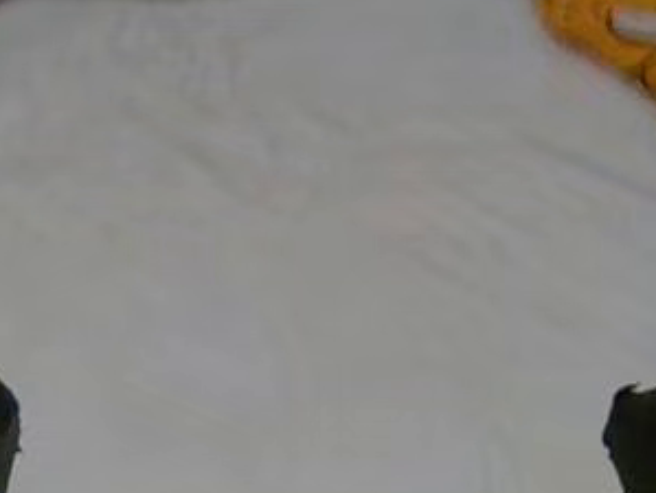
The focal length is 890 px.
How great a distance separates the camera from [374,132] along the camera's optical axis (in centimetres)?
70.9

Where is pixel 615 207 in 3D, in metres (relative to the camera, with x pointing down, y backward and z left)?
(-0.023, -0.589, -0.183)

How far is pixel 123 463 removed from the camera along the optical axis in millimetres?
379

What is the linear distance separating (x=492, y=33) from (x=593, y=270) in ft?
1.513

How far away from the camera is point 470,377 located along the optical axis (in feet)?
1.418

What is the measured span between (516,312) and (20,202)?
0.348m

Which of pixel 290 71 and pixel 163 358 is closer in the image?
pixel 163 358

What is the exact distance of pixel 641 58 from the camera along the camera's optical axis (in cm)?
77.7

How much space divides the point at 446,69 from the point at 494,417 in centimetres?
49.9

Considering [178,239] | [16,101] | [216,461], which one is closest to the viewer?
[216,461]

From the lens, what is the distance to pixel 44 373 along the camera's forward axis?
438 millimetres

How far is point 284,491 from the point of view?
36.5cm

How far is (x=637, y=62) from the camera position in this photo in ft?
2.560

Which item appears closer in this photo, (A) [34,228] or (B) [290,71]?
(A) [34,228]

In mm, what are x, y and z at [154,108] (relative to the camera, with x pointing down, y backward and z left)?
(-118, -776, 151)

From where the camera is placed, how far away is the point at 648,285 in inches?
19.84

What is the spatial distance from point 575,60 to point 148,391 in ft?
1.895

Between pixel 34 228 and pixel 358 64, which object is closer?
pixel 34 228

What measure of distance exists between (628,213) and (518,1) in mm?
495

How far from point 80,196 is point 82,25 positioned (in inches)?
18.21

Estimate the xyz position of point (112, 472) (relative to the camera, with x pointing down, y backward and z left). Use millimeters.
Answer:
(99, -375, 94)

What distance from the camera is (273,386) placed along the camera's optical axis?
428mm

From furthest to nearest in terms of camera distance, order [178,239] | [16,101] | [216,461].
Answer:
1. [16,101]
2. [178,239]
3. [216,461]
